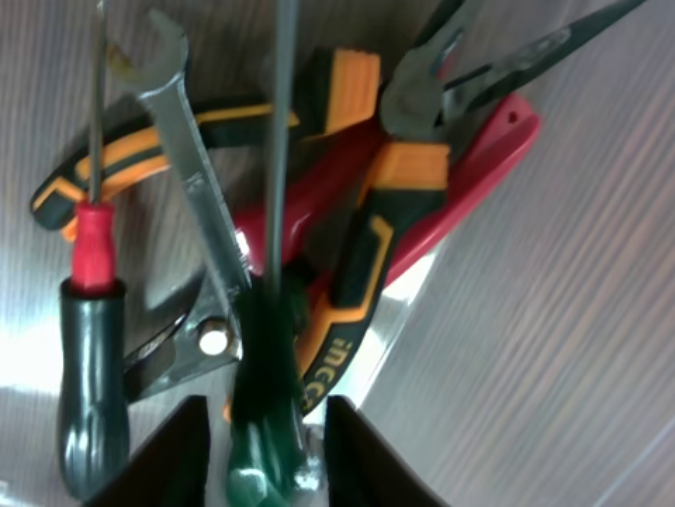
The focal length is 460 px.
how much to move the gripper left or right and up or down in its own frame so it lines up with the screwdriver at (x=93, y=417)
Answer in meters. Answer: left by 0.048 m, down by 0.023 m
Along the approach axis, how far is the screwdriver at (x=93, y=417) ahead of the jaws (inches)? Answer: ~0.8 in
